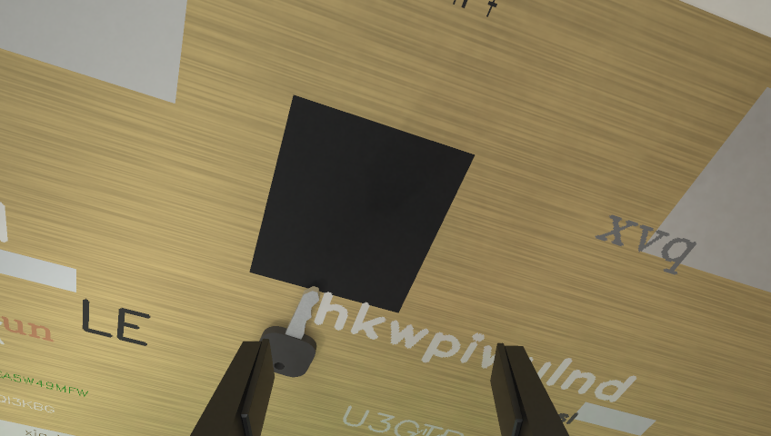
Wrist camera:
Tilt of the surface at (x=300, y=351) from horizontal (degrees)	0°
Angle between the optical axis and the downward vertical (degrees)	33°
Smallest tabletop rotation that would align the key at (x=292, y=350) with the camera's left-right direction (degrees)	66°
